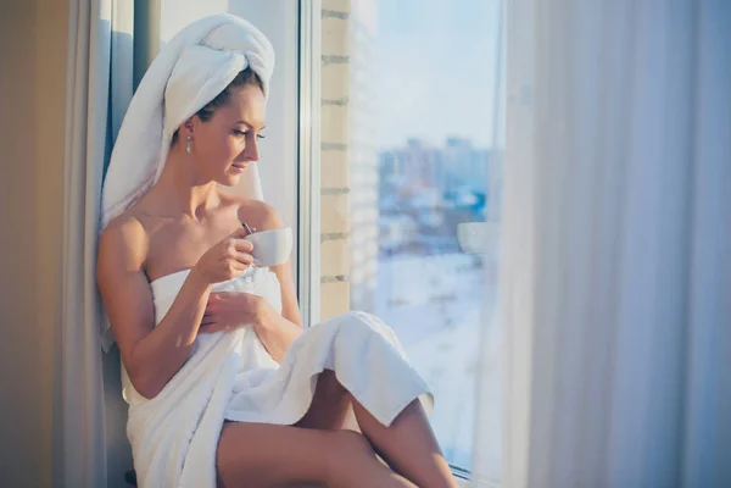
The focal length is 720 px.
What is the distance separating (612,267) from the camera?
1310mm

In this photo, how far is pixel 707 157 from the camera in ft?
4.00

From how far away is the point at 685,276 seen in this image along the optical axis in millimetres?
1269

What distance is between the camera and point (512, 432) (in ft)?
4.65

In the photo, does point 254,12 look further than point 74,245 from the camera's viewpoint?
Yes

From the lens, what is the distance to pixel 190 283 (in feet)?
4.73

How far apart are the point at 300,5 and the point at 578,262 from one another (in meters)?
1.37

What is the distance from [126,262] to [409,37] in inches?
37.8

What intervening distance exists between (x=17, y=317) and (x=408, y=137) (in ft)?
3.59

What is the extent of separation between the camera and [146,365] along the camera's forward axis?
146 centimetres

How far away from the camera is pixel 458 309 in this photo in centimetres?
185

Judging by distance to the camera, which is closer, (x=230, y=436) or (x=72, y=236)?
(x=230, y=436)

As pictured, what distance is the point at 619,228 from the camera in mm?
1299

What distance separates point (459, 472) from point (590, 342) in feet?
2.16

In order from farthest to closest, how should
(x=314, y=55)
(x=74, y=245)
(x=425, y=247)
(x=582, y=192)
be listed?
(x=314, y=55)
(x=425, y=247)
(x=74, y=245)
(x=582, y=192)

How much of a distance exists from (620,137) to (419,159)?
70cm

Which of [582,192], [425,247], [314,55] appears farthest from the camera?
[314,55]

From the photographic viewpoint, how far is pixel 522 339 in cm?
140

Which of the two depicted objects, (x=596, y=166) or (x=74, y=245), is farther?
(x=74, y=245)

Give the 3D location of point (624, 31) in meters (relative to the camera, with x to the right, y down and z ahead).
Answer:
(0.46, -0.38, 1.29)

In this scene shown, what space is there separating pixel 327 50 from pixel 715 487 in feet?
5.35

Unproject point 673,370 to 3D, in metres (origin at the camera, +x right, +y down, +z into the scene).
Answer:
(0.55, 0.22, 1.28)

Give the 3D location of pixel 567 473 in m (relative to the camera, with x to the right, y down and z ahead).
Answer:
(0.38, 0.43, 1.35)
